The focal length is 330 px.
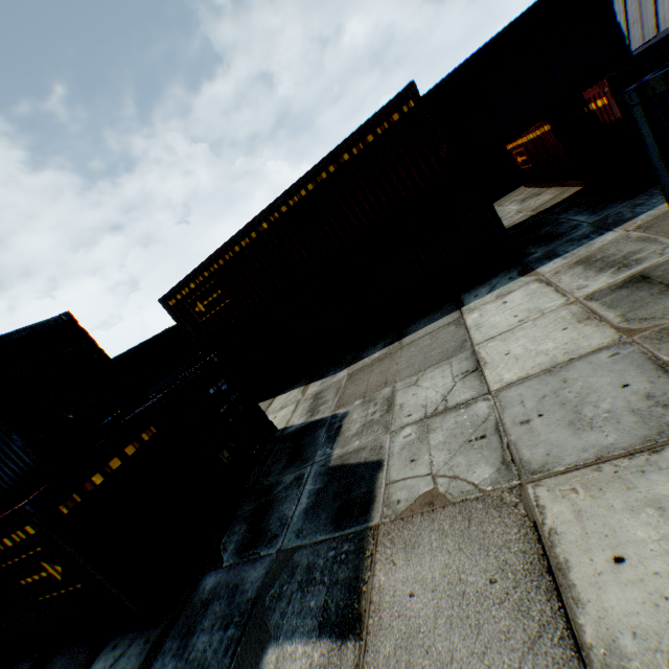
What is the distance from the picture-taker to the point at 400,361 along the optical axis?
30.0ft

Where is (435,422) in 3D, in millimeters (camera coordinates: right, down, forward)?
(1778, 1557, 5895)

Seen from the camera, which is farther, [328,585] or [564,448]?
[328,585]

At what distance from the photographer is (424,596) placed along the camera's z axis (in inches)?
138

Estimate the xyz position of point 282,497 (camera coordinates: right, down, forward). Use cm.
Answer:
(-106, 332, 684)

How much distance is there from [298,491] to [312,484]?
33 centimetres

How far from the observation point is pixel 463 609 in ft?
10.4

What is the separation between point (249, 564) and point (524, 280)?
29.2 feet

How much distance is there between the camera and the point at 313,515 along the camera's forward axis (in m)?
5.74

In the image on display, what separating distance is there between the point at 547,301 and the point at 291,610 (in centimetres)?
724

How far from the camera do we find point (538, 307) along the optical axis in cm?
713

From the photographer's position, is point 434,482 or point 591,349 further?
point 591,349

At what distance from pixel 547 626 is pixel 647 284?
18.3 ft

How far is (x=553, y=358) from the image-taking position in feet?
18.0

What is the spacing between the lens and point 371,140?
10.2 metres

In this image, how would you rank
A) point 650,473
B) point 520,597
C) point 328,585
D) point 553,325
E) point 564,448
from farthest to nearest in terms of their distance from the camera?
1. point 553,325
2. point 328,585
3. point 564,448
4. point 650,473
5. point 520,597

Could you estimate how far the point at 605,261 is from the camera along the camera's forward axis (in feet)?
23.2

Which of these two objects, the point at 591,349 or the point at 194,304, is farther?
the point at 194,304

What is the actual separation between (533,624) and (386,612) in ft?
4.87

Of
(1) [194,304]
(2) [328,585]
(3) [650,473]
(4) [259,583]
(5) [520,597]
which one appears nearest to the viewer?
(5) [520,597]

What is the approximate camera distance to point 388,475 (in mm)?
5465

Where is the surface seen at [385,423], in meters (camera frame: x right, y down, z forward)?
(1.04, 1.84, 6.87)

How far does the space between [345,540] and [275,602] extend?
124cm
